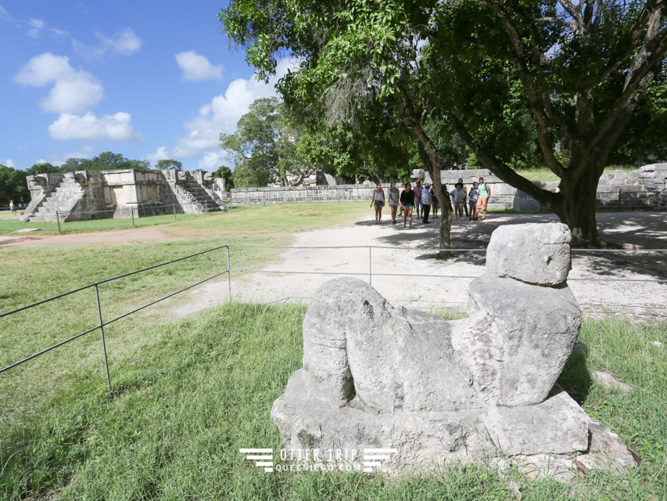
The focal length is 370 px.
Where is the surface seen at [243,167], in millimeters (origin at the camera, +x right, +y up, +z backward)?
(-8956, 8249, -36652)

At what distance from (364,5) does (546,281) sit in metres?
4.27

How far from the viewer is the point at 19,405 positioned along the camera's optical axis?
10.1ft

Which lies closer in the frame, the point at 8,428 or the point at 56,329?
the point at 8,428

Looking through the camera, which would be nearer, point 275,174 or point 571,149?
point 571,149

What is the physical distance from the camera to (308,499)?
212 centimetres

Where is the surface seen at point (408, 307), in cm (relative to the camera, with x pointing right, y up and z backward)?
(108, -82, -547)

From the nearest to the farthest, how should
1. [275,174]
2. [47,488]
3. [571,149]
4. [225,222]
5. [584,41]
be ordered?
[47,488] → [584,41] → [571,149] → [225,222] → [275,174]

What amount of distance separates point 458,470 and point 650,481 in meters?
1.02

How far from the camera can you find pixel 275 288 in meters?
6.53

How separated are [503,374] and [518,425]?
0.30m

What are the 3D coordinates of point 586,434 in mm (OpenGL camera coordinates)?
(1495, -1086, -2278)

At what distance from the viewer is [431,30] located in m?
6.93

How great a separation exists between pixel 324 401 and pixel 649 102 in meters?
9.04

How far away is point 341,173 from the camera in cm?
1259

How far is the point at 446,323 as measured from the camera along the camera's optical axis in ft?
8.29

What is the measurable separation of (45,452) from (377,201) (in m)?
13.5

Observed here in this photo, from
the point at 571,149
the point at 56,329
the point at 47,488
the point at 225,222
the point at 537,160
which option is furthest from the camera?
the point at 225,222

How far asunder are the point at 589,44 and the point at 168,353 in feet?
26.3

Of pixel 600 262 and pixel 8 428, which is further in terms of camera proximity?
pixel 600 262

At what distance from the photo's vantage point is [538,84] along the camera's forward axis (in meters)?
7.22

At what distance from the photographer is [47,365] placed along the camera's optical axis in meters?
3.84

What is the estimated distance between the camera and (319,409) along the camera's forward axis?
2.47 metres
